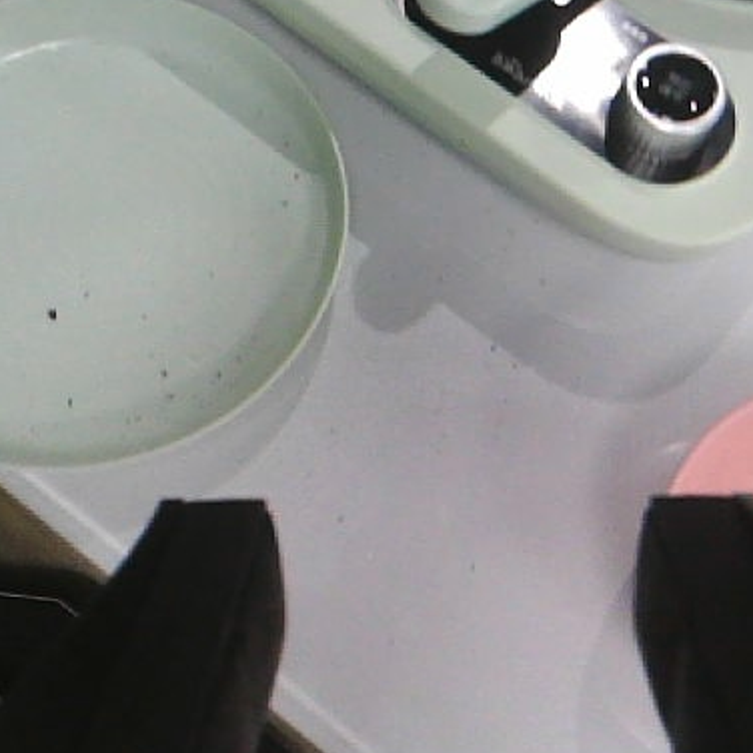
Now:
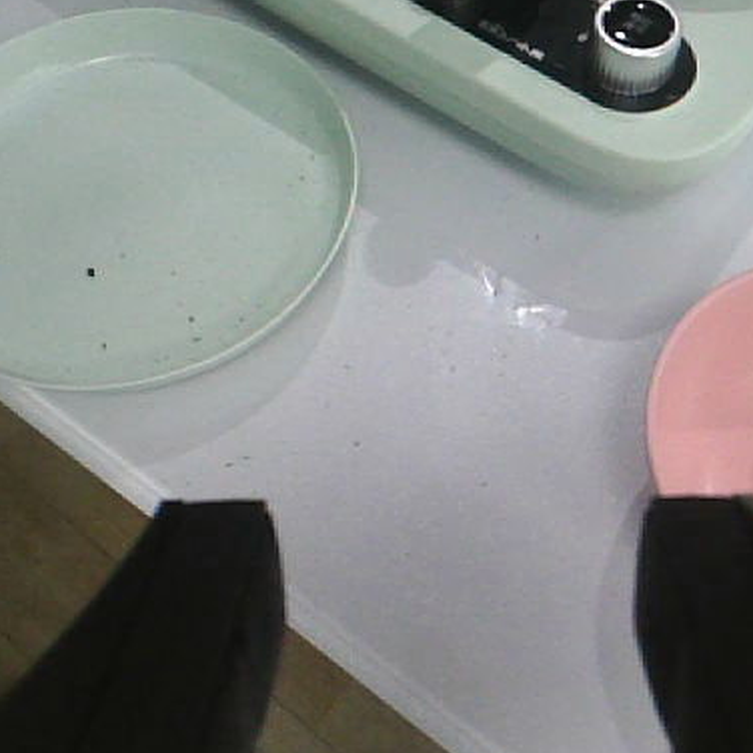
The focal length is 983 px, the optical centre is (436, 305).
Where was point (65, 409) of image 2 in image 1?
[30, 476]
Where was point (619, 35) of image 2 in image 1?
[654, 102]
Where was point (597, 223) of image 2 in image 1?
[606, 266]
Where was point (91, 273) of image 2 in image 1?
[52, 314]
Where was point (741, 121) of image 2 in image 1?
out of view
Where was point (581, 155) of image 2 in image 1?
[598, 226]
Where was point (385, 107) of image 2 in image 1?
[379, 112]
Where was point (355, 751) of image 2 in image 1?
hidden
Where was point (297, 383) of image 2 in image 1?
[279, 449]
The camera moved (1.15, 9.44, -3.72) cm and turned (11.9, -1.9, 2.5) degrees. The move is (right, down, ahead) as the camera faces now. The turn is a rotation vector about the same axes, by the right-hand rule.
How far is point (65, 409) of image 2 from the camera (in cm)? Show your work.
In image 1: (30, 476)
Lens distortion: small
Corrected for the turn = (30, 476) rotated by (-11.9, 1.9, -2.5) degrees = (57, 712)
Disparity in y = 712 - 409 = 303 px
Pixels from centre = 712 - 305 = 407 px
Depth = (focal length * move down - pixels from centre * move ahead) / disparity = (983 * 9.44 - 407 * (-3.72)) / 303 = (9279.52 - (-1514.04)) / 303 = 10793.56 / 303 = 35.6 cm
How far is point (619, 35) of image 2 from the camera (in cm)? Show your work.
In image 1: (654, 102)
Lens distortion: small
Corrected for the turn = (654, 102) rotated by (-11.9, 1.9, -2.5) degrees = (679, 298)
Disparity in y = 298 - 35 = 263 px
Pixels from centre = 298 - 305 = -7 px
Depth = (focal length * move down - pixels from centre * move ahead) / disparity = (983 * 9.44 - (-7) * (-3.72)) / 263 = (9279.52 - 26.04) / 263 = 9253.48 / 263 = 35.2 cm
